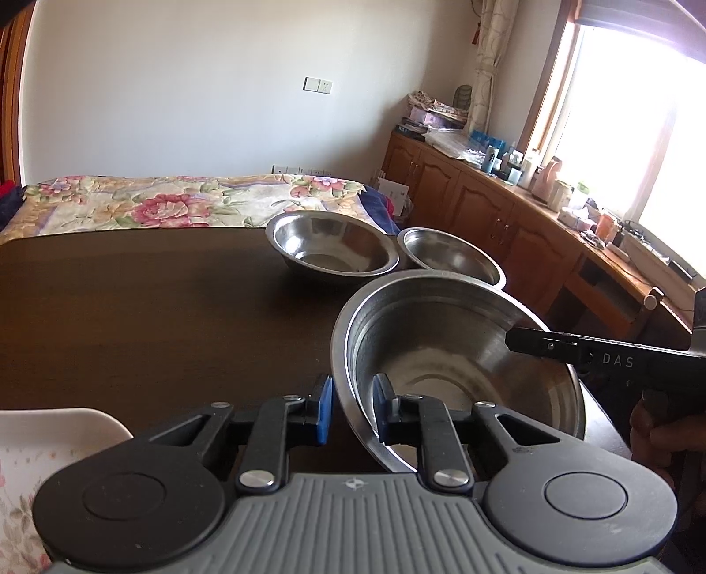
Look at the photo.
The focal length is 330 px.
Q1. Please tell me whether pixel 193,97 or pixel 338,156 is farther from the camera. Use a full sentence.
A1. Of the pair pixel 193,97 and pixel 338,156, the one farther out is pixel 338,156.

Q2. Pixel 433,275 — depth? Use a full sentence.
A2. In camera coordinates, pixel 433,275 has a depth of 0.22 m.

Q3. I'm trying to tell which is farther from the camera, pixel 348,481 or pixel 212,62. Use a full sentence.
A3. Between pixel 348,481 and pixel 212,62, the greater distance from the camera belongs to pixel 212,62.

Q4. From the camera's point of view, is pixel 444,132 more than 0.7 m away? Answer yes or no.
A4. Yes.

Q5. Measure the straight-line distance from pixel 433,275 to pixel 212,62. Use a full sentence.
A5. The distance from pixel 433,275 to pixel 212,62 is 1.95 m.

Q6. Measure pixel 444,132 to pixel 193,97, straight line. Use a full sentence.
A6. Taking depth into account, pixel 444,132 and pixel 193,97 are 1.49 m apart.

